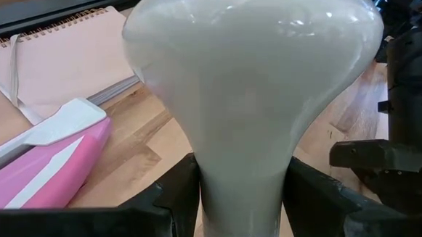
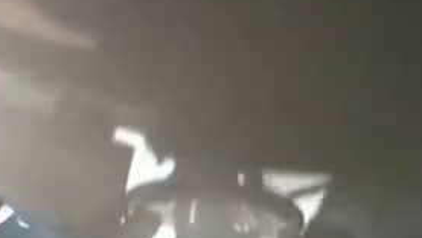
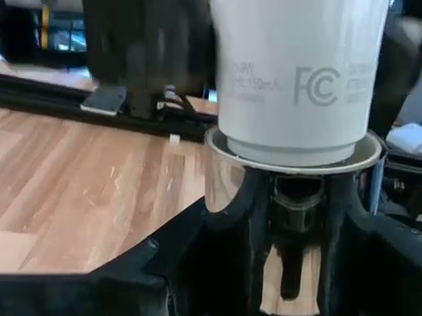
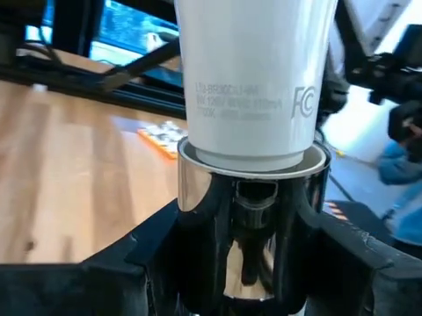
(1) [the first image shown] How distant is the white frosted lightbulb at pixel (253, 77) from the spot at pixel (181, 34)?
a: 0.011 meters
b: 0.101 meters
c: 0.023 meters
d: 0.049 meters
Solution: c
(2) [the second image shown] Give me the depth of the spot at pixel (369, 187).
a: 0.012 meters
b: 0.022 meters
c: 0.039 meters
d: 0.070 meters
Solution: d
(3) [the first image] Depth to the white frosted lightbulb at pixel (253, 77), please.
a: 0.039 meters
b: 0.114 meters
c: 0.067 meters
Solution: c
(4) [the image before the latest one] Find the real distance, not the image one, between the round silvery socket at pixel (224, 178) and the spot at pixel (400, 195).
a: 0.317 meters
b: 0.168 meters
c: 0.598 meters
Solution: c
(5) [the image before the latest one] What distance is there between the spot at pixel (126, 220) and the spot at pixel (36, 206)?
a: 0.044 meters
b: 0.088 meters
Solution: b
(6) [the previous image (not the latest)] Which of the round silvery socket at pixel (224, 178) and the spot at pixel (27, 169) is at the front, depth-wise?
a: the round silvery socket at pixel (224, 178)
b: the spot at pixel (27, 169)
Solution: a
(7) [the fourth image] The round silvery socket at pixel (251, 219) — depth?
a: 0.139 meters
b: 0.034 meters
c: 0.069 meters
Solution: c
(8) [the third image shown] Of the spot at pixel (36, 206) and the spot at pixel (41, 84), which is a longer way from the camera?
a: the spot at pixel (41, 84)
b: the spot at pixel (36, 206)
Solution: a
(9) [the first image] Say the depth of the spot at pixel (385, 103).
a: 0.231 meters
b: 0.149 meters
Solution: a
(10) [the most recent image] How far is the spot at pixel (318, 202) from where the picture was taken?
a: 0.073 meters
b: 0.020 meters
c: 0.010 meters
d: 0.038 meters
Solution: a
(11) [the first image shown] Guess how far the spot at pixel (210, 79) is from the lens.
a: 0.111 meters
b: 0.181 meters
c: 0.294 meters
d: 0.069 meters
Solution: d
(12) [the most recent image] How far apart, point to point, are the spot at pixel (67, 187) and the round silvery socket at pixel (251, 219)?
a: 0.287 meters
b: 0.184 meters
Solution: a
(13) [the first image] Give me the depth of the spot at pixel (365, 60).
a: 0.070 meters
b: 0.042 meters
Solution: a
